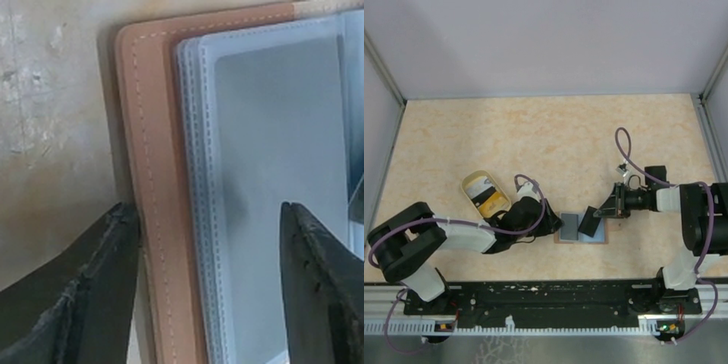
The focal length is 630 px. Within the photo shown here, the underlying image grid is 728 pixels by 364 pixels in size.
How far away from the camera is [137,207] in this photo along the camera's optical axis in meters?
0.155

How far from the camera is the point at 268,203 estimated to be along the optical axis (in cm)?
16.8

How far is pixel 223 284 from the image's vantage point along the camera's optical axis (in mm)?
163

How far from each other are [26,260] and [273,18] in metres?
0.089

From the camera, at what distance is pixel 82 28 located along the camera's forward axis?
0.140 m

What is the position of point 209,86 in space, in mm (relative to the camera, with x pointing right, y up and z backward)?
(6, 23, -148)

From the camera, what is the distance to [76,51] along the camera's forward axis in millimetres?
140

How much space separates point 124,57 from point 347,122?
2.99 inches

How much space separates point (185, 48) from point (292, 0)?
47 millimetres

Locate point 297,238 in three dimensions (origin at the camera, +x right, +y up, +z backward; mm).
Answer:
(22, -11, -121)

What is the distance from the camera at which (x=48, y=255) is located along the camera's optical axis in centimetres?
14.5

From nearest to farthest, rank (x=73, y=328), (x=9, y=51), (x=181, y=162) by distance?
(x=73, y=328), (x=9, y=51), (x=181, y=162)

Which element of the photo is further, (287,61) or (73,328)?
(287,61)

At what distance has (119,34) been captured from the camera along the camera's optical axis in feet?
0.465

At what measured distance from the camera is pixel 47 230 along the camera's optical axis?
0.144 meters

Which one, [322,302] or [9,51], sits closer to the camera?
[322,302]

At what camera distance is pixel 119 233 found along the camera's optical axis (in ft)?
0.405

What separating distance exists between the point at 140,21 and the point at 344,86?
6.7 centimetres

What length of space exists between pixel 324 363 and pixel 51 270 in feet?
0.146

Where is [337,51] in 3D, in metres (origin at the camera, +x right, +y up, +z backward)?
(0.044, 0.037, -0.177)

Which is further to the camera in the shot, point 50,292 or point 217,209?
point 217,209

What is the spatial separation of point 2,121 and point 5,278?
34 millimetres

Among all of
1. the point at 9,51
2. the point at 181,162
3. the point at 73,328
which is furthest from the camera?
the point at 181,162
